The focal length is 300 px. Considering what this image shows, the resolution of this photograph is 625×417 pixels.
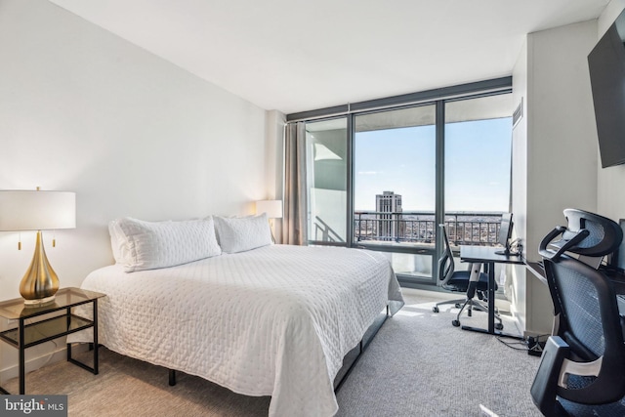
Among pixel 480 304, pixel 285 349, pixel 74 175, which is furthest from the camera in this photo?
pixel 480 304

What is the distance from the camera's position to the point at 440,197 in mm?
3900

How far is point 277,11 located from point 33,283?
255 centimetres

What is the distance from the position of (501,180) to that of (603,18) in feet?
5.77

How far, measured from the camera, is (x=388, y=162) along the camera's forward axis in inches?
170

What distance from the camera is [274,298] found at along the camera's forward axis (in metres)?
1.61

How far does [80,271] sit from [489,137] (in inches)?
178

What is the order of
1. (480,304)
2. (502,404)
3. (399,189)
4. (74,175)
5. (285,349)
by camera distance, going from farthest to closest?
(399,189), (480,304), (74,175), (502,404), (285,349)

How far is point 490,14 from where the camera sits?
233cm

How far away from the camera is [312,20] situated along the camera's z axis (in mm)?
2414

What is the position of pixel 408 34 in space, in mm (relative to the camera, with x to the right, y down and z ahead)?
(837, -1512, 2600)

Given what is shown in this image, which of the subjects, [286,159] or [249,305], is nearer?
[249,305]

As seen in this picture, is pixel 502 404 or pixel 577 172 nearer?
pixel 502 404

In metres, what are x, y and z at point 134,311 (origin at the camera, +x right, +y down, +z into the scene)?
(-1.18, 0.68, 1.98)

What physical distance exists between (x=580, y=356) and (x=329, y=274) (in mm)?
1359

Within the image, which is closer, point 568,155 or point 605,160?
point 605,160

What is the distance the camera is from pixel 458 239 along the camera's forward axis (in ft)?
13.9

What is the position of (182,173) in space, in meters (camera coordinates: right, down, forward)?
(-1.42, -0.38, 3.27)

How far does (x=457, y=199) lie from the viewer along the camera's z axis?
389 centimetres

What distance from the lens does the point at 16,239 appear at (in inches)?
80.7

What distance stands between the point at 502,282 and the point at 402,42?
3066 millimetres

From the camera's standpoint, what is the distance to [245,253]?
10.3 ft

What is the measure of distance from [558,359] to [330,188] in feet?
12.7
